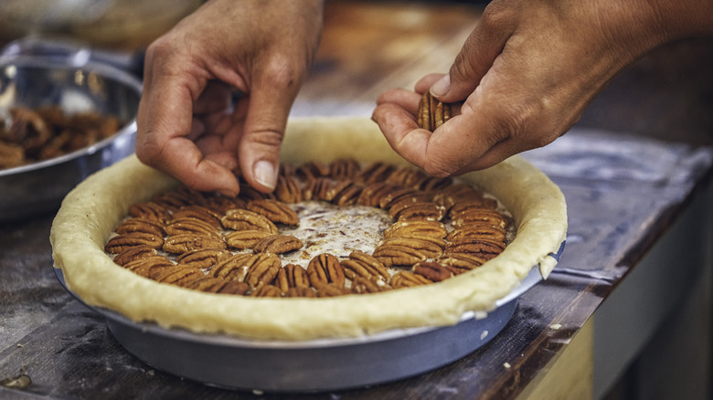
how far the pecan pie at (310, 242) from the brown pecan nut at (192, 243)
Answer: The vector from the pecan pie at (310, 242) to the brown pecan nut at (192, 243) has a length of 62 millimetres.
Which is of larger size, the pie crust or the brown pecan nut at (192, 243)?
Answer: Size-wise, of the pie crust and the brown pecan nut at (192, 243), the bigger one is the pie crust.
What's the overall length of the pecan pie?
Answer: Judging from the image, the pecan pie is about 267 millimetres long.
Find the depth of the metal pie pan.
Answer: The z-distance from the camera to the metal pie pan is 491 millimetres.
